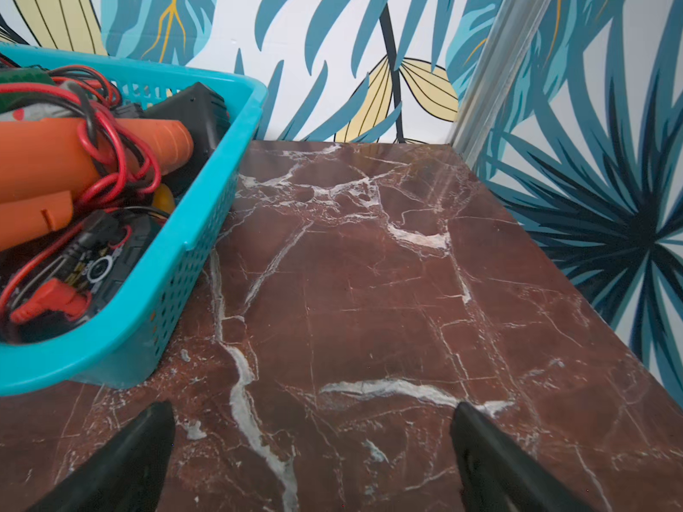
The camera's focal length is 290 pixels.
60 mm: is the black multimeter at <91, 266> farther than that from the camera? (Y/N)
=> Y
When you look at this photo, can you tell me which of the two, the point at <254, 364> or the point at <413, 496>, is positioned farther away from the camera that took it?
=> point at <254, 364>
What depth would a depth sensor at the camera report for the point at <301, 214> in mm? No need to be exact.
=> 304
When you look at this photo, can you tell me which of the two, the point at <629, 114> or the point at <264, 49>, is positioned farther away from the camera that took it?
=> point at <264, 49>
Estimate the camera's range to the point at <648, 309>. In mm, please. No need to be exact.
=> 296
